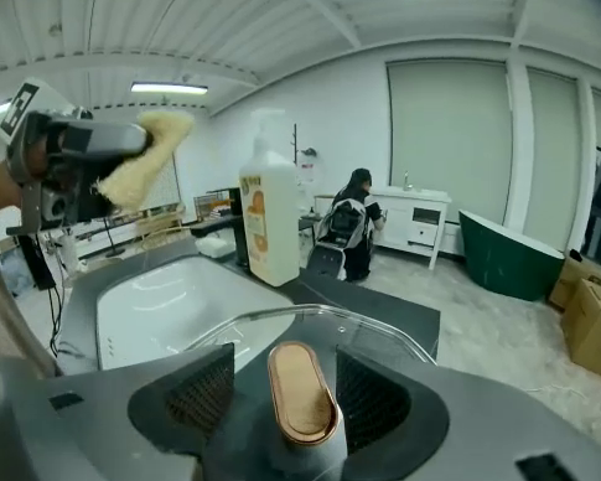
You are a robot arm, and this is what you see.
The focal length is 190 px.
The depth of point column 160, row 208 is three hundred seventy-three centimetres.
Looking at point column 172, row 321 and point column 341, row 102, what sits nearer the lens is point column 172, row 321.
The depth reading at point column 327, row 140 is two hundred seventy-three centimetres.
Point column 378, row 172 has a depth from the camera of two hundred forty-seven centimetres.
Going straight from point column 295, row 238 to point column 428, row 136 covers two hundred sixty-nine centimetres.
